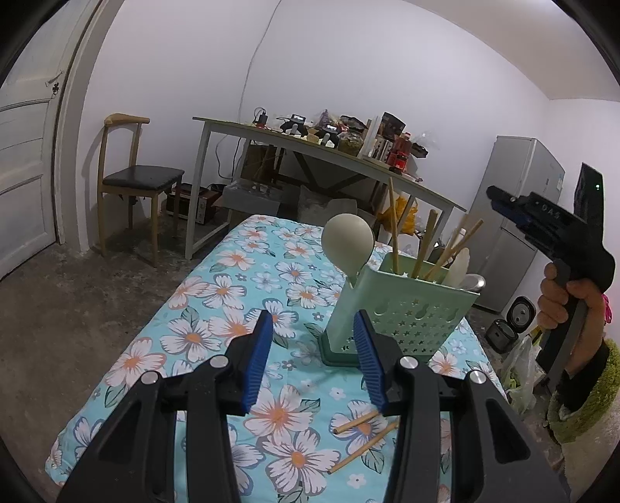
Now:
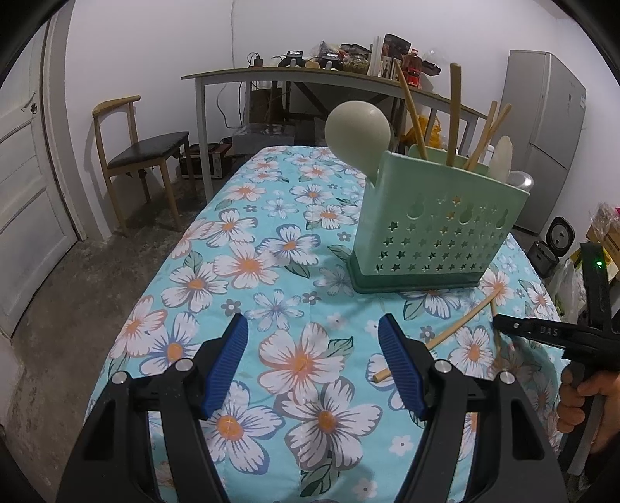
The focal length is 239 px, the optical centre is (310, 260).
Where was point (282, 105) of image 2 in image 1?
[273, 165]
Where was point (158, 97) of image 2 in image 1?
[165, 126]
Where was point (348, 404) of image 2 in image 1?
[314, 448]
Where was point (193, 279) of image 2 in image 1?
[190, 332]
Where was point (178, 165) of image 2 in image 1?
[165, 199]
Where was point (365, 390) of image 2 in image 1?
[328, 438]
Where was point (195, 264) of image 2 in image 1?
[192, 319]
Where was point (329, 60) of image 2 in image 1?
[328, 132]
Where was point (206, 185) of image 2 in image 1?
[189, 229]
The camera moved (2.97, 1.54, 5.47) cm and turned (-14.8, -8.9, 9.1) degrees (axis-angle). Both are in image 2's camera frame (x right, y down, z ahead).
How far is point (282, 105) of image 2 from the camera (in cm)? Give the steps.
Match in image 1: (273, 165)
Lens distortion: too large to triangulate
Depth ~ 163.3 cm
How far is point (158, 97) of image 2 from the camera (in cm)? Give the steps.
Match in image 1: (165, 126)
Lens distortion: too large to triangulate
Depth ~ 98.7 cm
